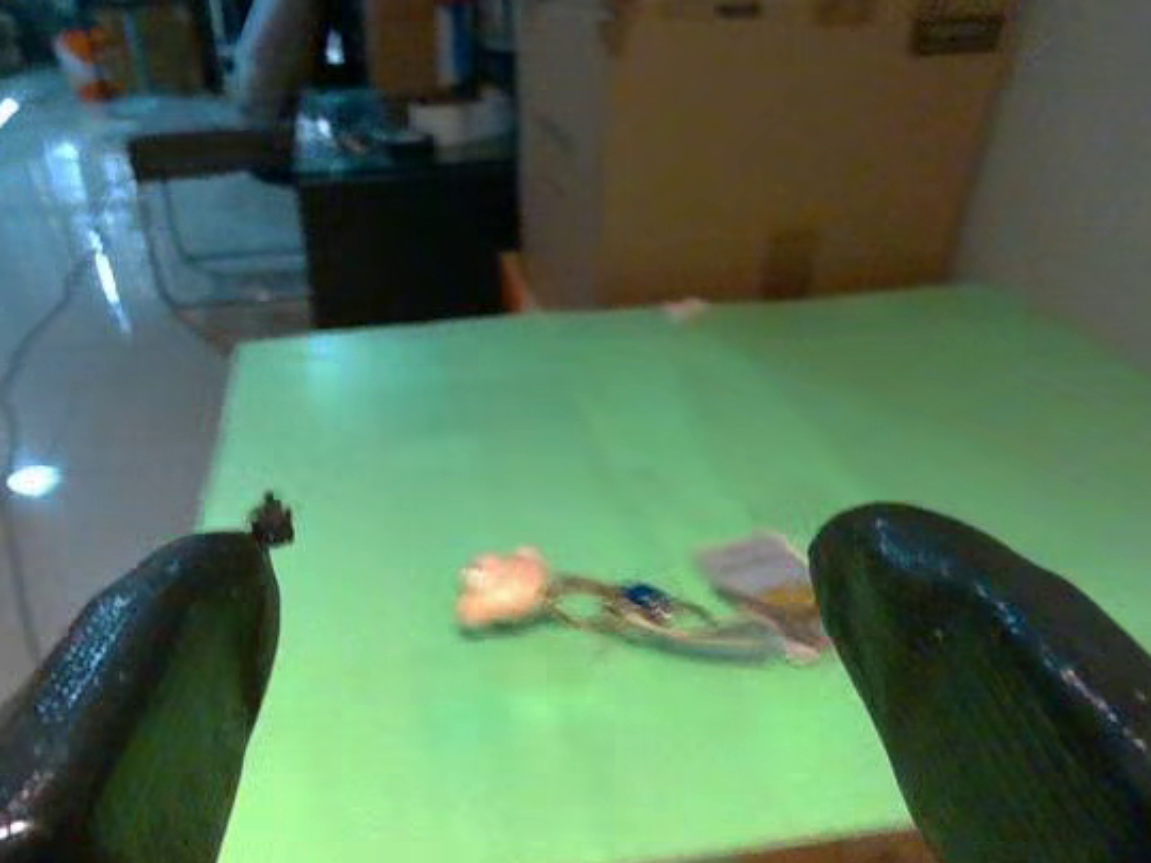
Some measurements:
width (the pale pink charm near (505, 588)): 3.7 centimeters
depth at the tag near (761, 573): 38.7 centimeters
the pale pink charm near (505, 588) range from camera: 37.6 centimeters
